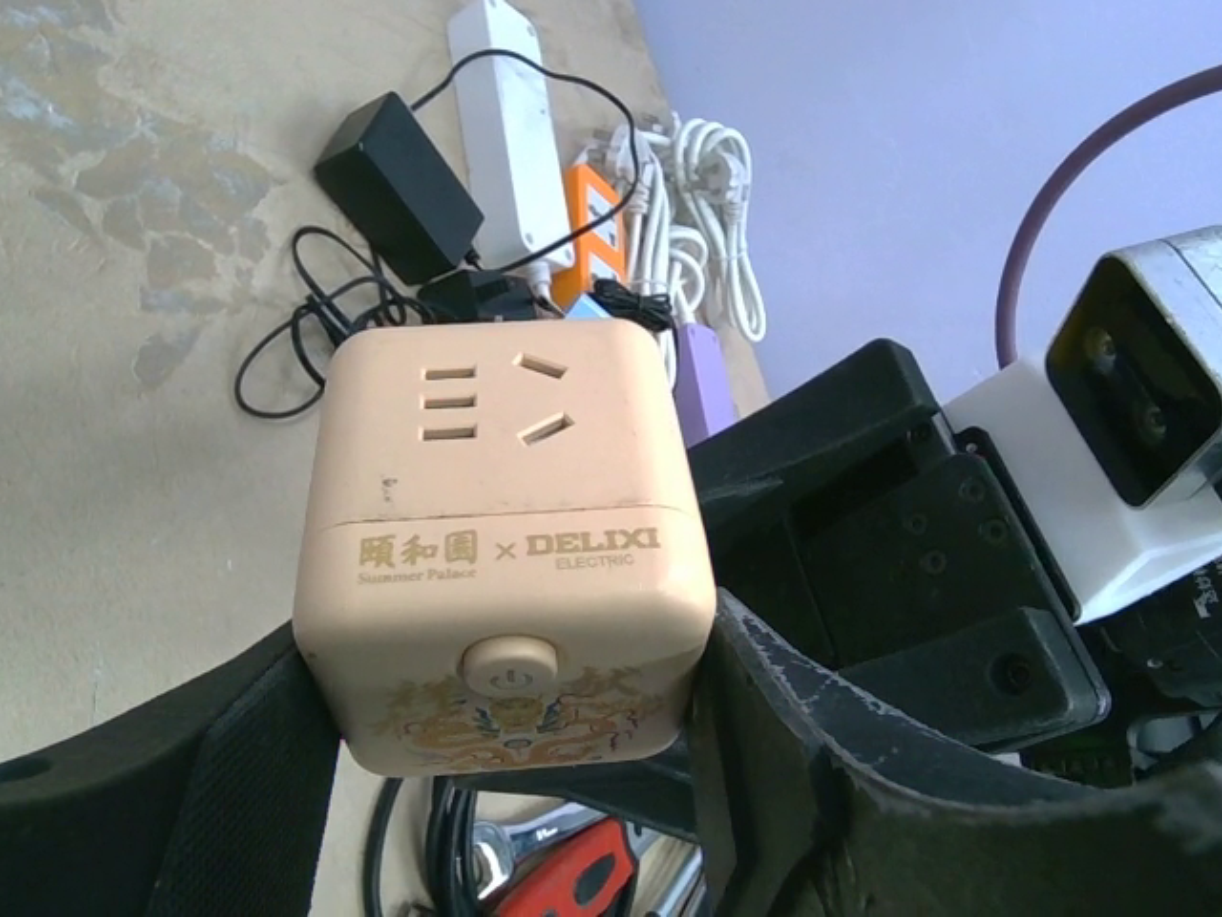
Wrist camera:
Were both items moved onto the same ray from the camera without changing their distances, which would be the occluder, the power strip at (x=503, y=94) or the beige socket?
the beige socket

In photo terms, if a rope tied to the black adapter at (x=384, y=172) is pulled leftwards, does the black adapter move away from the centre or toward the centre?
away from the centre

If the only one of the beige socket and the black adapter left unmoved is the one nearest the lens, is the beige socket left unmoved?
yes

